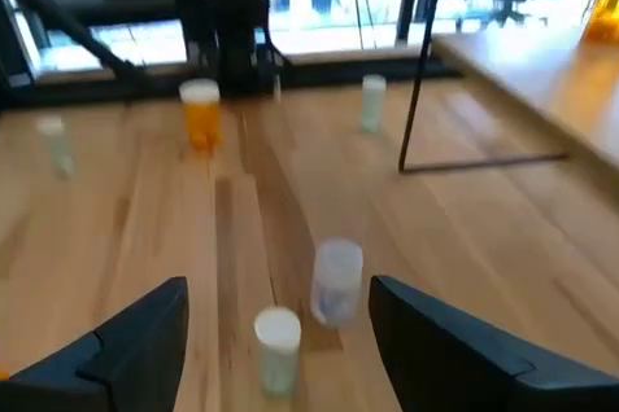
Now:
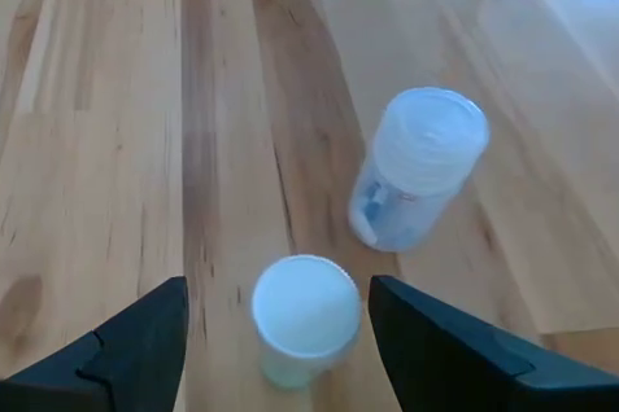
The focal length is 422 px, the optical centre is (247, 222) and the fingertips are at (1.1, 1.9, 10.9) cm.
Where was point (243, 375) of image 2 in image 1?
[251, 392]
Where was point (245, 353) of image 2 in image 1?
[253, 379]
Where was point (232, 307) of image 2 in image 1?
[245, 356]
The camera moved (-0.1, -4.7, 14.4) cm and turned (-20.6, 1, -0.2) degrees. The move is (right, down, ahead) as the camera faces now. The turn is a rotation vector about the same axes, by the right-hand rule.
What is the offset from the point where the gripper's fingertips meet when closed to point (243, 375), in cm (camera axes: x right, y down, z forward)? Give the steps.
In image 1: (251, 392)
Lens distortion: small
With the camera's turn undone = (251, 392) rotated by (20.6, -1, 0.2) degrees = (243, 232)
Shift in y = 232 - 375 = -143 px
Pixels from centre = 232 - 222 = 10 px
Depth = (focal length · move down - pixels from centre · move ahead) / shift = (422 · (-4.7) - 10 · 14.4) / (-143) = (-1983.4 - 144) / (-143) = -2127.4 / (-143) = 14.9 cm
Right of the camera = (x - centre x) · depth / focal length = (243 - 247) · 14.9 / 422 = -0.1 cm
Down from the camera = (y - centre y) · depth / focal length = (375 - 222) · 14.9 / 422 = 5.4 cm
From the fingertips = (right, down, depth) - fingertips = (-0.1, 5.4, 14.9) - (1.1, 1.9, 10.9) = (-1.2, 3.5, 4.0) cm
Between the fingers? no
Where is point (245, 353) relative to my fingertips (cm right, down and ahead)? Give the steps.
In image 1: (253, 379)
Lens distortion: small
With the camera's turn undone = (253, 379) rotated by (20.6, -1, 0.2) degrees = (245, 221)
Shift in y = 221 - 353 = -132 px
Pixels from centre = 221 - 222 = -1 px
Depth = (focal length · move down - pixels from centre · move ahead) / shift = (422 · (-4.7) - (-1) · 14.4) / (-132) = (-1983.4 - (-14.4)) / (-132) = -1969 / (-132) = 14.9 cm
Right of the camera = (x - centre x) · depth / focal length = (245 - 247) · 14.9 / 422 = -0.1 cm
Down from the camera = (y - centre y) · depth / focal length = (353 - 222) · 14.9 / 422 = 4.6 cm
From the fingertips = (right, down, depth) - fingertips = (-0.1, 4.6, 14.9) - (1.1, 1.9, 10.9) = (-1.2, 2.7, 4.0) cm
Between the fingers? no
